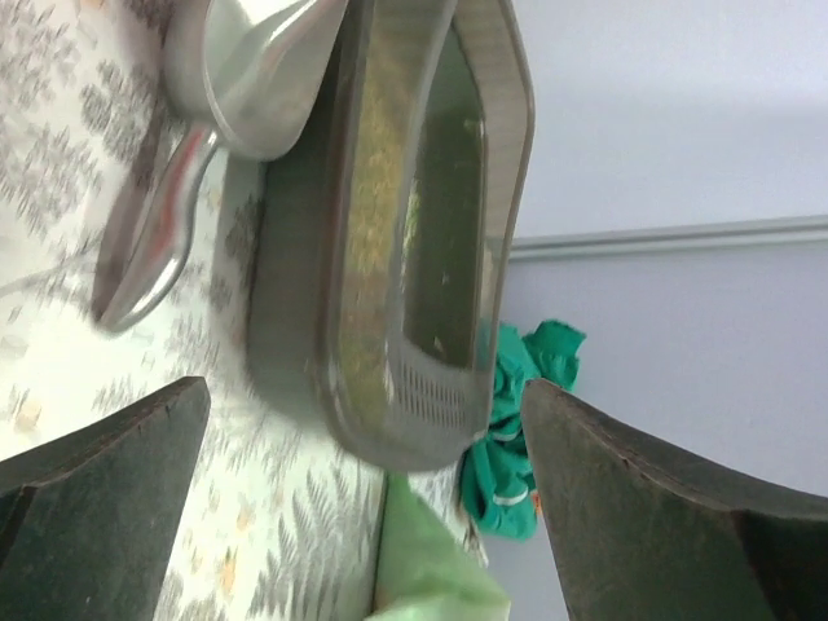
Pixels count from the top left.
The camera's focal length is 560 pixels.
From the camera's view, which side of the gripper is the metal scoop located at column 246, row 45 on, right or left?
Left
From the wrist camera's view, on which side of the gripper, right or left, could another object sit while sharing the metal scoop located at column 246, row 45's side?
Left
